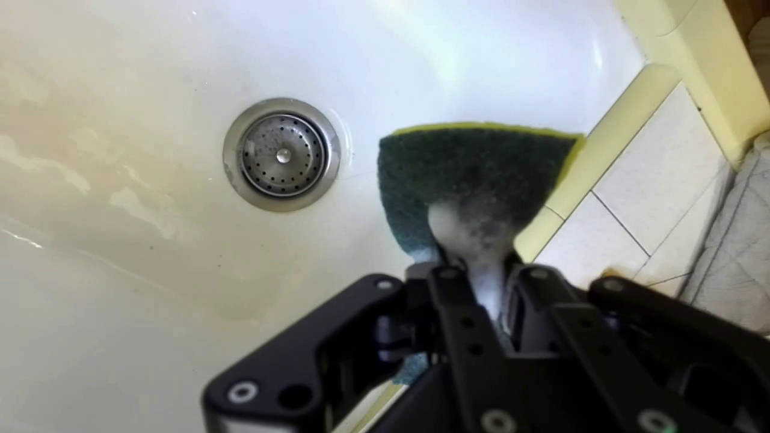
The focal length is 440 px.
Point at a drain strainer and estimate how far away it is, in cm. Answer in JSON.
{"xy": [281, 142], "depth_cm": 42.9}
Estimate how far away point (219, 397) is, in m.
0.084
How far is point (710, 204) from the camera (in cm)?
40.0
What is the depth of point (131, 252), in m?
0.400
